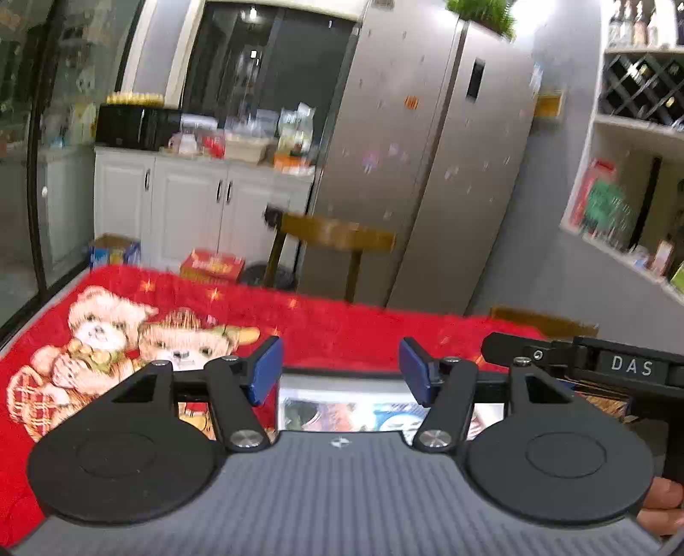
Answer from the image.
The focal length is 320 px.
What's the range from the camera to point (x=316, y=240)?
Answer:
~109.1 cm
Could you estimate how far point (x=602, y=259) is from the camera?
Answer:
~92.8 cm
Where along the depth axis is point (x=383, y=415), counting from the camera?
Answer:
~36.3 cm
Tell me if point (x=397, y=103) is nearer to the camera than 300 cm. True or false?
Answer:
true
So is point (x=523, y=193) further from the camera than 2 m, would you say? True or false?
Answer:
false
